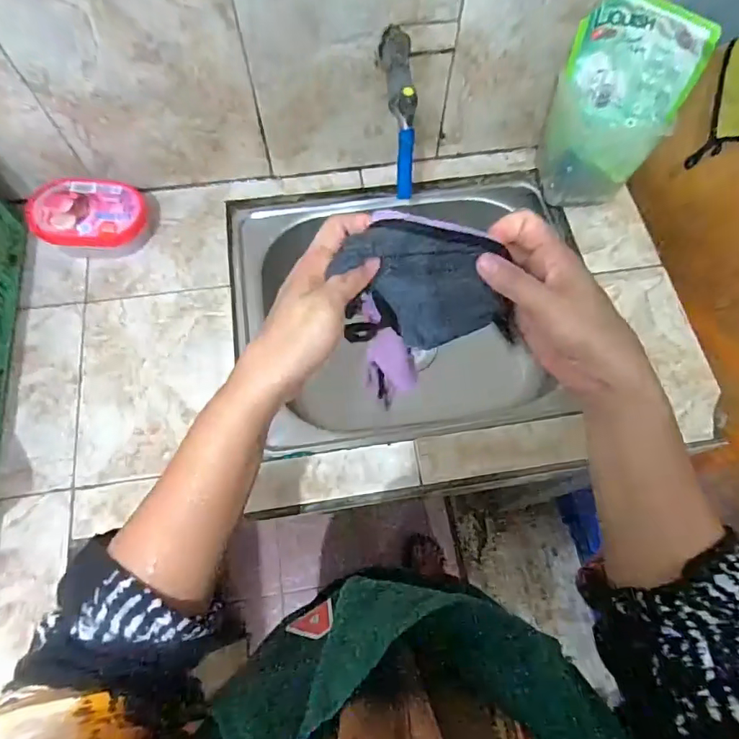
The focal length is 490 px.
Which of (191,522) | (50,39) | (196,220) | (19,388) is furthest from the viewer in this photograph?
(196,220)

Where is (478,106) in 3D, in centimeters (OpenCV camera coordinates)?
(15.1, -36.3, 68.2)

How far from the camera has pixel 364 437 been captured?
0.607 meters

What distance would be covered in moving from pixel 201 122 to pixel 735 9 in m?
0.702

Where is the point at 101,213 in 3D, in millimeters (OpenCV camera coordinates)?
(-358, -208, 660)

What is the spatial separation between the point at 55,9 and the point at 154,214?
0.840 ft

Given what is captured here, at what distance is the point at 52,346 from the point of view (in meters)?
0.636

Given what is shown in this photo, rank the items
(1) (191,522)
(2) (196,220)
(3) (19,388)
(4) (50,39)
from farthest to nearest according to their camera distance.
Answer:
(2) (196,220) → (3) (19,388) → (4) (50,39) → (1) (191,522)

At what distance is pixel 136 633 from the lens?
0.286m

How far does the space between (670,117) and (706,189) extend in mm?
148

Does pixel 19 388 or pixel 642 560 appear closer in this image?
pixel 642 560

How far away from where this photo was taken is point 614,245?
703 mm

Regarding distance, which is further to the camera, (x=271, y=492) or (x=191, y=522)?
(x=271, y=492)

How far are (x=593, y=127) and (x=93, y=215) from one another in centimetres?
66.3

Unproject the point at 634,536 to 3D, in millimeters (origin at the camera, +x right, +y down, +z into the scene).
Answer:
(173, 109, 322)

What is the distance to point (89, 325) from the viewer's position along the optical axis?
649mm

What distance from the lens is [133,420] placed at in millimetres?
606

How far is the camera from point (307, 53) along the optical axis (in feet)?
1.875

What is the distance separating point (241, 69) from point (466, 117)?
0.310 metres

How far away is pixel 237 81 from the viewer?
0.599m

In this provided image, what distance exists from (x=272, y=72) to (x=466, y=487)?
21.50 inches

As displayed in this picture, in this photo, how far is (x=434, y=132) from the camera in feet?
2.347
